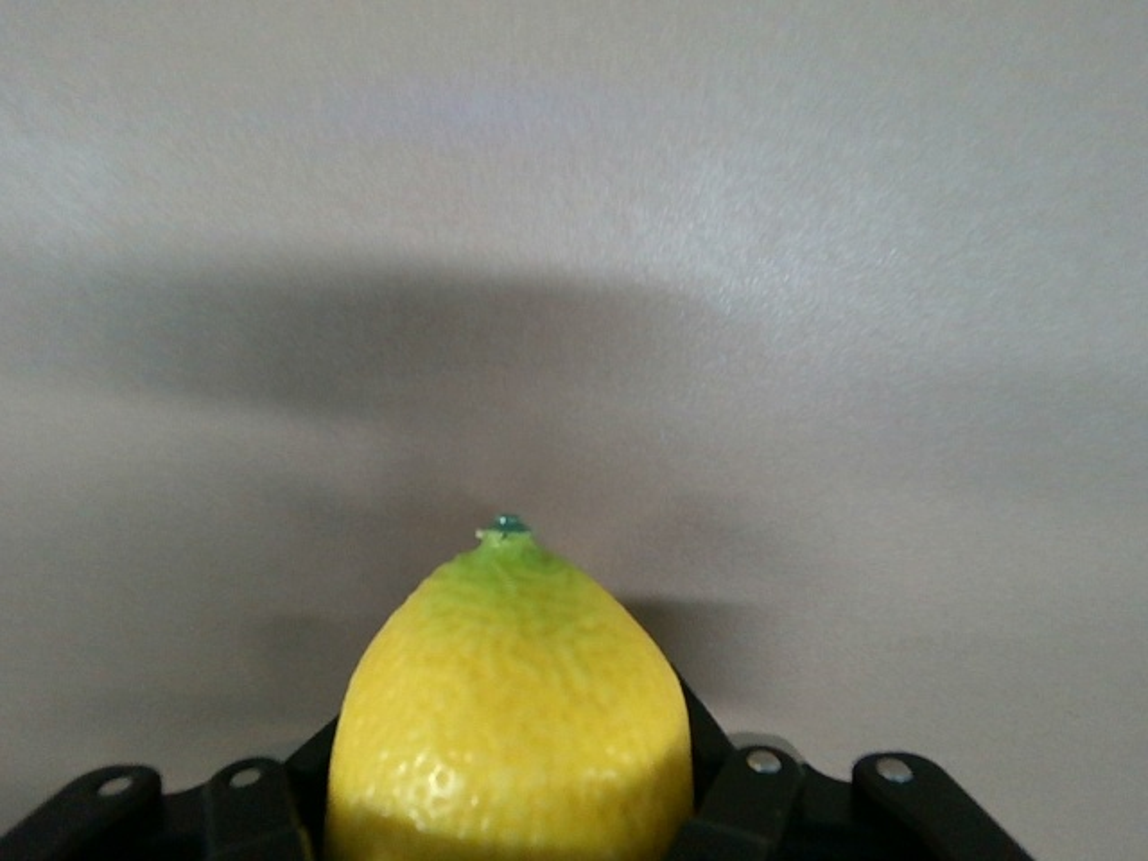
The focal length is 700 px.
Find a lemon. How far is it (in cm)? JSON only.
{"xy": [515, 725], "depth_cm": 9.4}
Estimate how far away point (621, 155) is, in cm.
15.1
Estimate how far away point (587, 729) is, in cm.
9.7
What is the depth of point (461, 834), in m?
0.089
